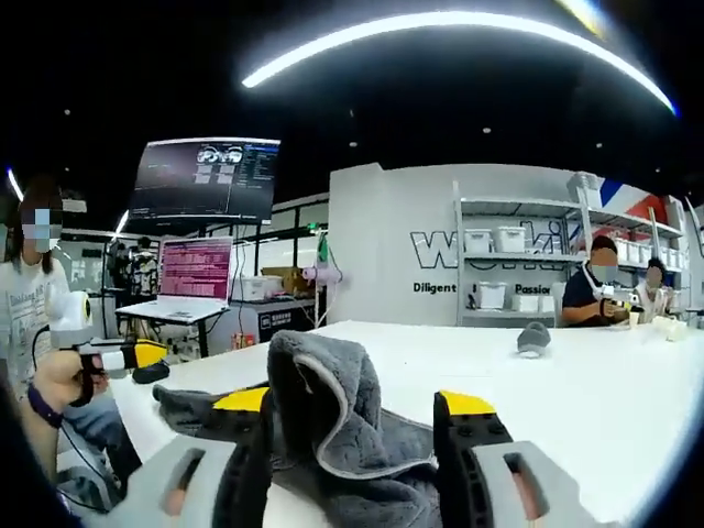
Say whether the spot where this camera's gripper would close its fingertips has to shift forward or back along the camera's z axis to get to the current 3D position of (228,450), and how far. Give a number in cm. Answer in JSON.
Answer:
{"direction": "back", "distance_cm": 7.6}

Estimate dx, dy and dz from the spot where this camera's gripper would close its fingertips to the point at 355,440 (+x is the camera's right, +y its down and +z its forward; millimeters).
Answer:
(-10, 92, 55)

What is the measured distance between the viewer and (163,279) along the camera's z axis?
0.67 metres

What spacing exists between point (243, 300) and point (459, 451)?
2455 millimetres

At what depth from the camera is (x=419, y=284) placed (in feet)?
9.06

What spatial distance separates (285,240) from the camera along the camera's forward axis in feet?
13.49

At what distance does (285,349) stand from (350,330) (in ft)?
2.94

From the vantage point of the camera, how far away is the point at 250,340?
82.15 inches

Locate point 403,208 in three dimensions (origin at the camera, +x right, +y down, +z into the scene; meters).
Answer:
(0.628, -0.965, 2.821)

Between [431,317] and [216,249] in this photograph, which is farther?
[431,317]

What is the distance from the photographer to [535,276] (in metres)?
2.16

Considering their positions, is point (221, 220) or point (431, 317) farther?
point (431, 317)

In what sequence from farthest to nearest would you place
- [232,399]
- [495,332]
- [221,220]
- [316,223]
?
[316,223], [495,332], [221,220], [232,399]

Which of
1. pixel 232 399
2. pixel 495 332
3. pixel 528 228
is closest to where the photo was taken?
pixel 232 399

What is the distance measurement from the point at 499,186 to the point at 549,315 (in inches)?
65.93

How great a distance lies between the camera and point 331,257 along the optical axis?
2.80 m

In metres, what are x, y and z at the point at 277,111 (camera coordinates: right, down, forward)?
(-0.883, -1.995, 2.037)

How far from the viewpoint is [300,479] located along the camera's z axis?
17.5cm

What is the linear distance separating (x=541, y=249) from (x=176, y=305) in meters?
3.27

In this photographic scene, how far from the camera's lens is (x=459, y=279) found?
2.02 metres

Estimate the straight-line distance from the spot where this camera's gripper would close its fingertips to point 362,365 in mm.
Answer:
85

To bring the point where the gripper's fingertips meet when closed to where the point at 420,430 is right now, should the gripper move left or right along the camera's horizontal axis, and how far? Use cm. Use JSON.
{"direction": "right", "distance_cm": 8.2}

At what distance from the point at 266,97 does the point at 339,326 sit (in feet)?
8.04

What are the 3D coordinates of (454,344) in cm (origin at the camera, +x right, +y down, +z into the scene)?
(36.2, 22.0, 76.1)

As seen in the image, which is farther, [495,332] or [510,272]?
[510,272]

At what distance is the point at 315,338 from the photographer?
0.625 feet

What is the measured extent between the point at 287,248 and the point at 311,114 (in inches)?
96.02
